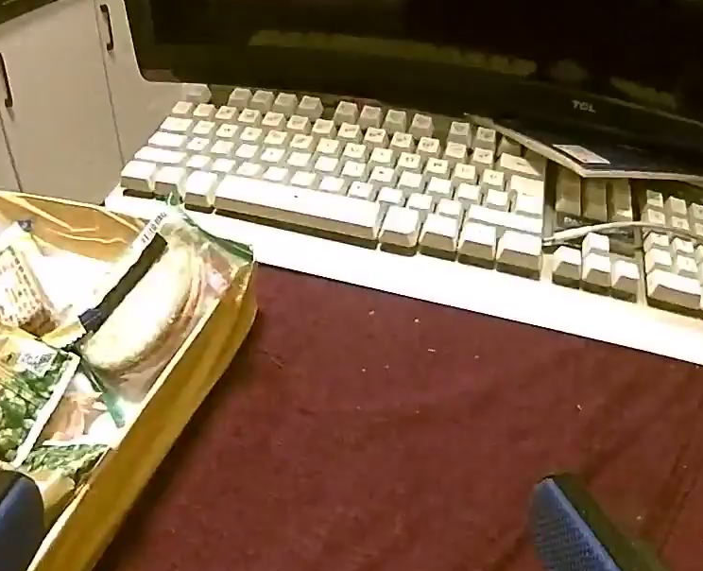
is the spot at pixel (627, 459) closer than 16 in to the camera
Yes
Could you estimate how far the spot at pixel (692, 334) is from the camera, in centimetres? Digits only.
29.9
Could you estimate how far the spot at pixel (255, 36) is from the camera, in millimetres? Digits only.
400
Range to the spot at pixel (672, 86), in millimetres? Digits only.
345
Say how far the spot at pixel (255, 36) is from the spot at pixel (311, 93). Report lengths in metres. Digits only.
0.060
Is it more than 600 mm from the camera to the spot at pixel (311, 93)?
No
